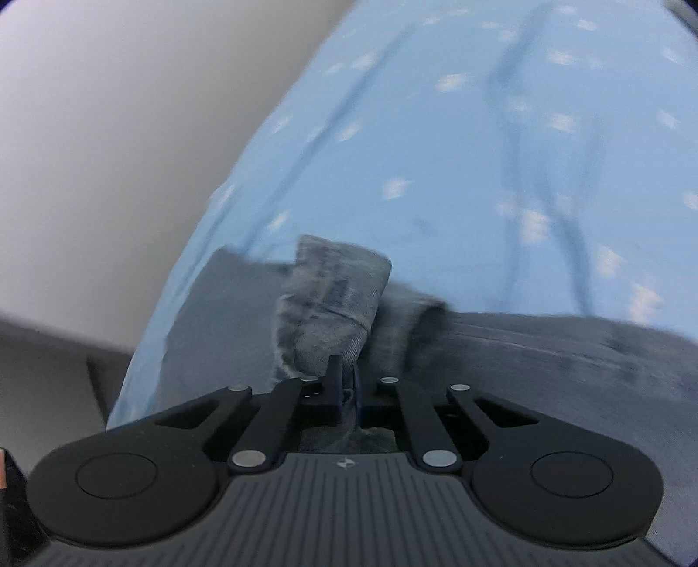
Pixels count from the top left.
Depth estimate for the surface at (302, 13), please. It's 80.9 cm away.
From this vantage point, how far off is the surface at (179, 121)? 74.0 cm from the camera.
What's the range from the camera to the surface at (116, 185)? 68.3 cm from the camera.
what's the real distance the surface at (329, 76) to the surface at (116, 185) About 64.2 cm apart.
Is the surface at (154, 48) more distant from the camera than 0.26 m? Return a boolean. True
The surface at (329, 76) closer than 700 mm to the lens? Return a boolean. True
